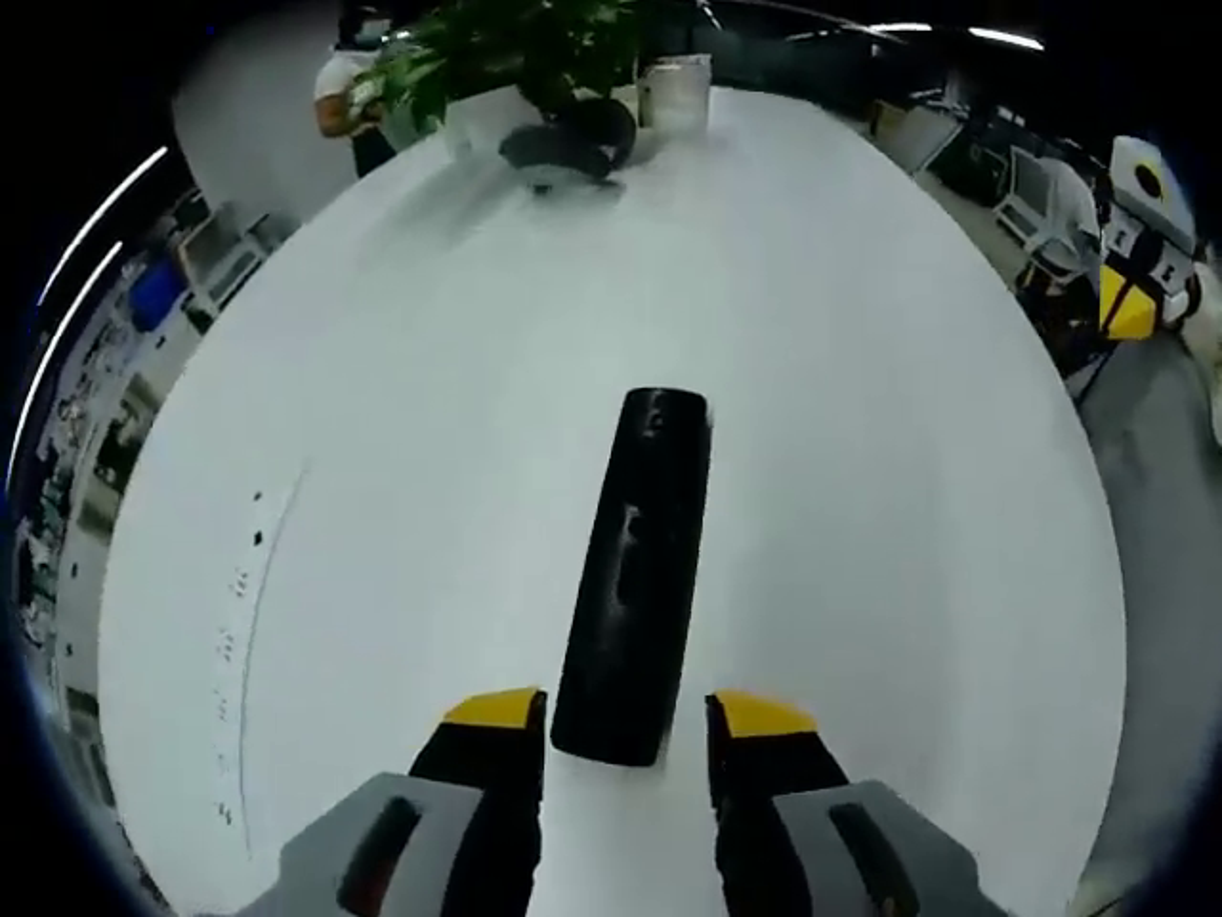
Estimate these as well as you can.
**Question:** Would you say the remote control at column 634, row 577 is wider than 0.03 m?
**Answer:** Yes.

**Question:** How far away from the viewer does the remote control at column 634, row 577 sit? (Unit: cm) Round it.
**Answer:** Estimated at 15 cm.

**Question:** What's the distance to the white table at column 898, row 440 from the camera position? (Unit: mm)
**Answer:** About 178 mm from the camera.

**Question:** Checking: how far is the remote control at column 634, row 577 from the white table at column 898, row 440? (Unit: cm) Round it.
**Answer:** Best guess: 15 cm.

